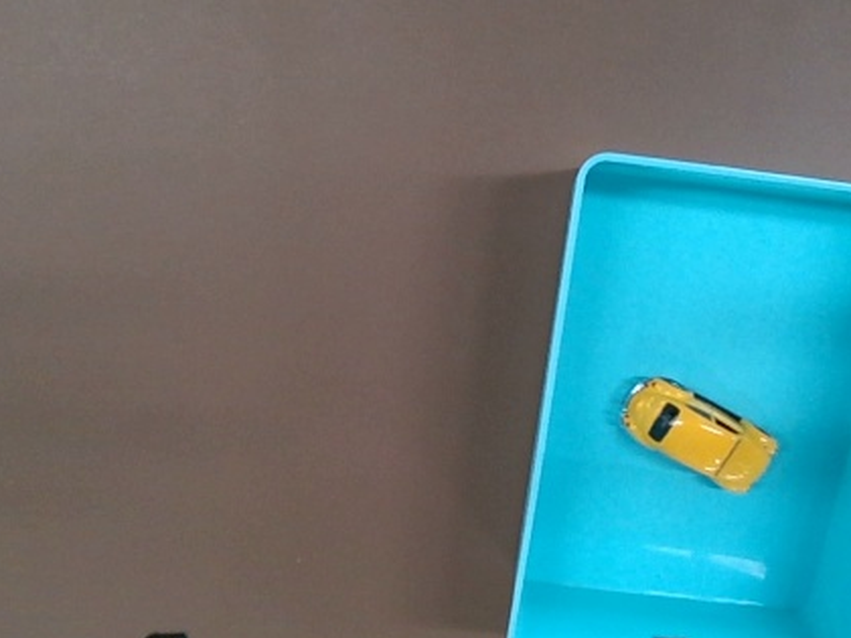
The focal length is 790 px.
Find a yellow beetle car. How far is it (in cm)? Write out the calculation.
Position in the image: (669, 420)
Edge pixels: (628, 397), (765, 470)
Span in pixels = √((765 − 628)² + (470 − 397)²) = 155 px
Real span ≈ 10.5 cm
Depth = focal length × real span / span in pixels = 790 × 10.5 / 155 = 53.5 cm
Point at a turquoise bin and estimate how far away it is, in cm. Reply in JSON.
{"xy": [831, 308], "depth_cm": 52.4}
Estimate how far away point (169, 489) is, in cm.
56.5
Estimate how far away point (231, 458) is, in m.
0.56
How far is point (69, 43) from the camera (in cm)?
48.3
